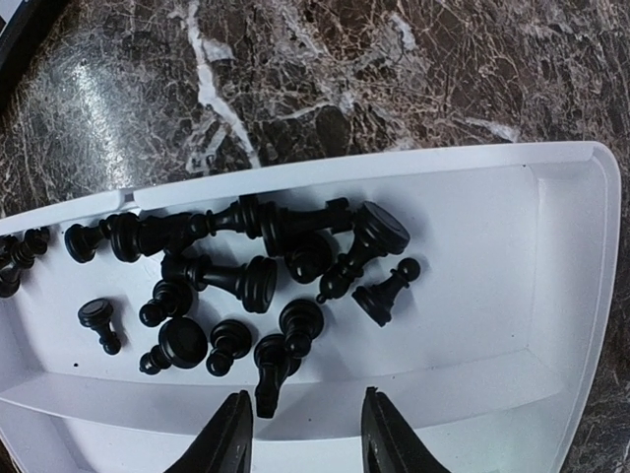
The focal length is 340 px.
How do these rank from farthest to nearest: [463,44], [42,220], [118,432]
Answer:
[118,432]
[463,44]
[42,220]

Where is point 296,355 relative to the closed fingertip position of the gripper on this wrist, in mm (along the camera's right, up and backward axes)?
(-3, 12, -15)

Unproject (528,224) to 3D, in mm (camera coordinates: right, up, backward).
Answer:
(83, 5, -108)

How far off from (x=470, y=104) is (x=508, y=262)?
0.06 m

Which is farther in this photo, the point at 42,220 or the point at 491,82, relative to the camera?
the point at 491,82

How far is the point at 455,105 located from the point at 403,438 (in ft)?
0.35

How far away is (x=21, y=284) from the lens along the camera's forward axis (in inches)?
5.04

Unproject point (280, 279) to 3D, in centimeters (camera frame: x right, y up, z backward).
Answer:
(-0.9, -1.5, -11.7)

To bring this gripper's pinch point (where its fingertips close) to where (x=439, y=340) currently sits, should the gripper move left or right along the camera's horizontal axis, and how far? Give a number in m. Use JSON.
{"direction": "right", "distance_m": 0.051}

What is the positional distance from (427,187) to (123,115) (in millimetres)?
117

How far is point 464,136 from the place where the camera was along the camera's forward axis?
108 mm

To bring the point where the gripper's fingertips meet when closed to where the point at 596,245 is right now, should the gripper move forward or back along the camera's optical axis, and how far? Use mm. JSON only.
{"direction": "back", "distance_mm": 19}

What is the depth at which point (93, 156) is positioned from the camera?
0.385 feet

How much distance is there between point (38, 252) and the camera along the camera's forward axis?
116mm

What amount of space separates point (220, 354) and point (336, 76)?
4.08 inches

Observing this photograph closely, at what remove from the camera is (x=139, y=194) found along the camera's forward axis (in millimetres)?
76

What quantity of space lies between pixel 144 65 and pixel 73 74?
0.127 feet

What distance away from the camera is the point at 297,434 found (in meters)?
0.10

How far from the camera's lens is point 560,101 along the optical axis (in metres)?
0.10

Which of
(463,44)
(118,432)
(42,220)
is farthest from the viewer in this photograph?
(118,432)

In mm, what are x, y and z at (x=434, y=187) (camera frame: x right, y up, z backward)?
(44, 17, -108)

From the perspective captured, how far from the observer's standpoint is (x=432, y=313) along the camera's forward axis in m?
0.12

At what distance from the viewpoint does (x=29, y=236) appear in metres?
0.11

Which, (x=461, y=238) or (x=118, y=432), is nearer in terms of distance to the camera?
(x=461, y=238)

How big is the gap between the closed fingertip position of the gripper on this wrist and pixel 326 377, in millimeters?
31

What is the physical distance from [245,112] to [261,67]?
1.7 centimetres
